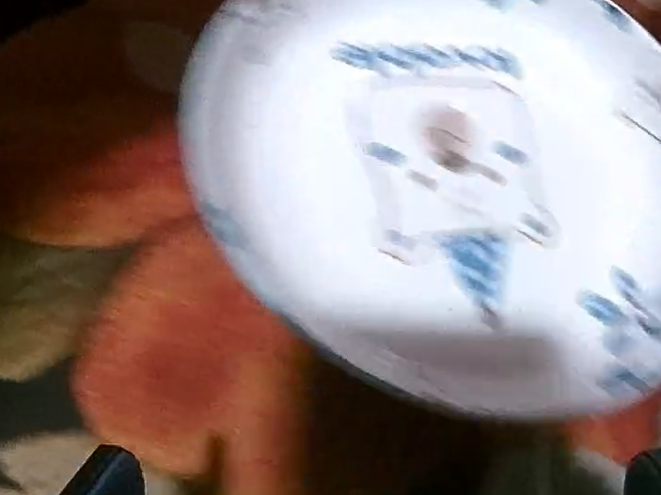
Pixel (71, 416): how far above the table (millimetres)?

0 mm

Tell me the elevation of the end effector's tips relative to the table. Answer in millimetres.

42 mm

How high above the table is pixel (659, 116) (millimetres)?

25 mm

